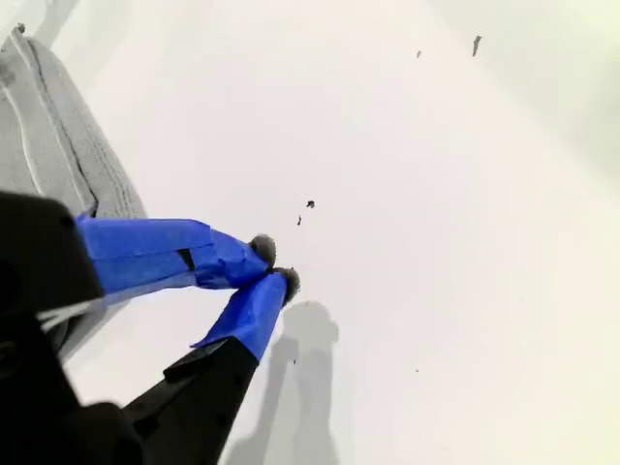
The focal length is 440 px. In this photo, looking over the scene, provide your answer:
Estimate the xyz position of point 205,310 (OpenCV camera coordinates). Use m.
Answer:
(-0.046, 0.034, 0.188)

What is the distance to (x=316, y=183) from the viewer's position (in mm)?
186

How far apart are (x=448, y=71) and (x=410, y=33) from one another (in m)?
0.028

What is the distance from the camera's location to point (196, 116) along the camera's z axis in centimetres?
22.7

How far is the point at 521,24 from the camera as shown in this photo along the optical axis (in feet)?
0.544

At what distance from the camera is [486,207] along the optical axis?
0.152 meters

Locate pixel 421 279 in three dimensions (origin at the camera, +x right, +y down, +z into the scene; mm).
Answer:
(38, 17, 152)

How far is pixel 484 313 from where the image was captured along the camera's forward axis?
142 millimetres

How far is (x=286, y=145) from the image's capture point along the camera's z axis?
20.0cm

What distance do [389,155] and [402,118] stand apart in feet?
0.054

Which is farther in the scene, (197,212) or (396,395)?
(197,212)

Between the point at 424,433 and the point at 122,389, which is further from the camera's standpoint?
the point at 122,389

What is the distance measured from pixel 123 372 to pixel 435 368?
13.6 cm

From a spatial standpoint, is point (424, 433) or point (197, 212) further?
point (197, 212)

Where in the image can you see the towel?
(59, 135)

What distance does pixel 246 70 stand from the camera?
0.227 meters

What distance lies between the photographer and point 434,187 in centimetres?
16.1
